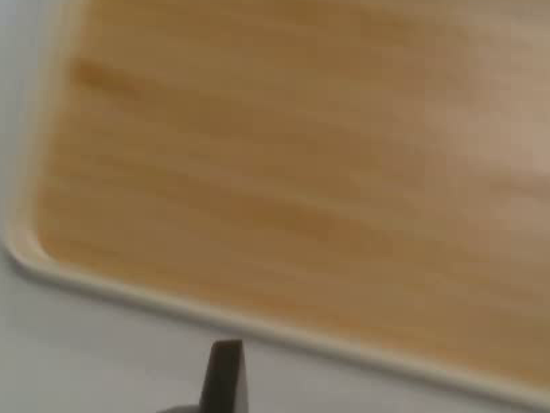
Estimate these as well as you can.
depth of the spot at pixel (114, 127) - 14.9 in.
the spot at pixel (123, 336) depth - 14.5 in.
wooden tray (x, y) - (370, 152)
